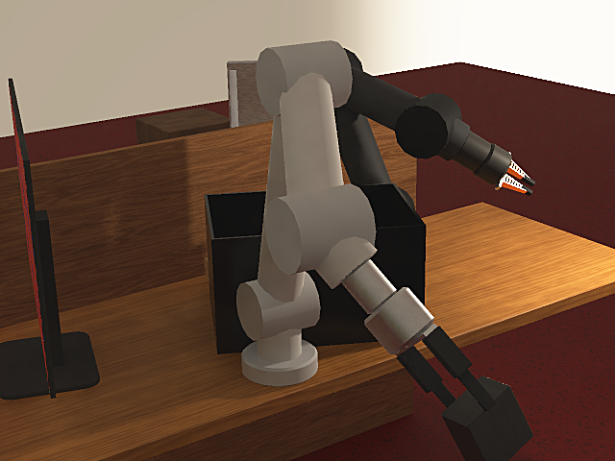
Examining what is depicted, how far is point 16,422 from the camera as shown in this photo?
170.2cm

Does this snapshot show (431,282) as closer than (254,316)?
No

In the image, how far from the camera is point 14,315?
2349 mm

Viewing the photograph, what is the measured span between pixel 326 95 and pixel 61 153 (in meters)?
4.696

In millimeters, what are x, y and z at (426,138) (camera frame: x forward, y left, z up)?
(2077, -231, 179)

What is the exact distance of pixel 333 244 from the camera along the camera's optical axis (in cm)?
133.8

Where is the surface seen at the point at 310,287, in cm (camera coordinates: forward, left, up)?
(179.1, -0.6, -9.6)

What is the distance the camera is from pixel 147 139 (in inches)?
182.61

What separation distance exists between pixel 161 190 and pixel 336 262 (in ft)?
3.948

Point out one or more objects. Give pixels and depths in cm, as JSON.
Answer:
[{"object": "block", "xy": [488, 426], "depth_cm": 131.4}]

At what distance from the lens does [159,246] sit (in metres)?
2.512

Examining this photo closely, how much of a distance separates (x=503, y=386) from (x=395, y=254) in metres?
0.597

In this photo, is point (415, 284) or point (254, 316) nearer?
point (254, 316)

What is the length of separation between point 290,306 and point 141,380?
0.293 metres

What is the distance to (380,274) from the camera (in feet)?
4.459

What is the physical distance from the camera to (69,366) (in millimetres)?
1861

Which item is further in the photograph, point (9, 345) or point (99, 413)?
point (9, 345)

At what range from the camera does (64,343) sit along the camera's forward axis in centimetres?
194.8
